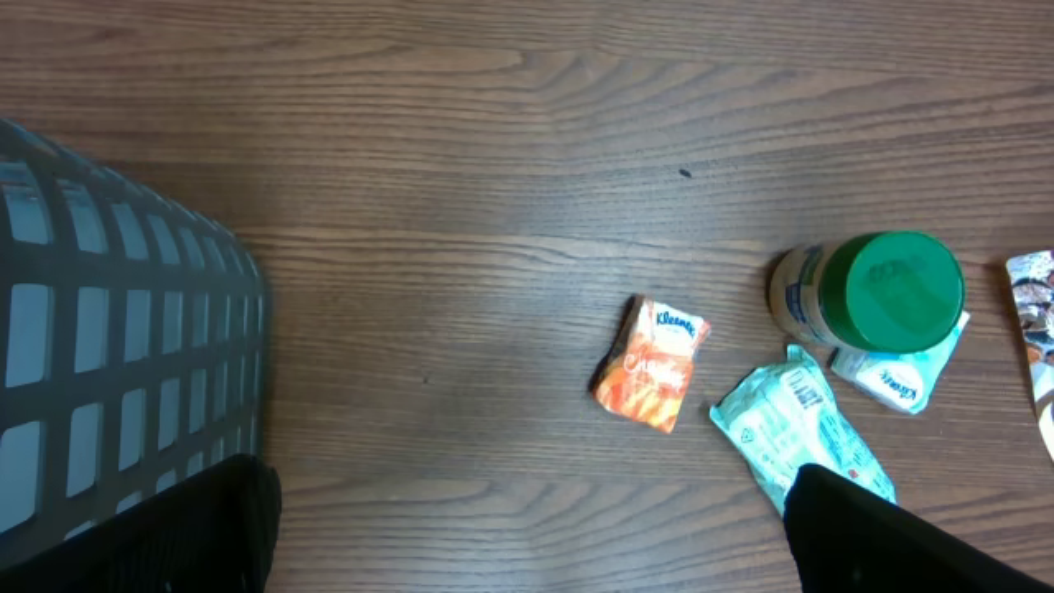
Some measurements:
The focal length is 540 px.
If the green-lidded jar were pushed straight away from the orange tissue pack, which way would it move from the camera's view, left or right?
right
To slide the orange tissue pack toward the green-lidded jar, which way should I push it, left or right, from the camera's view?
right
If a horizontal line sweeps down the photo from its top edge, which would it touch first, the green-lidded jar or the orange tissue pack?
the green-lidded jar
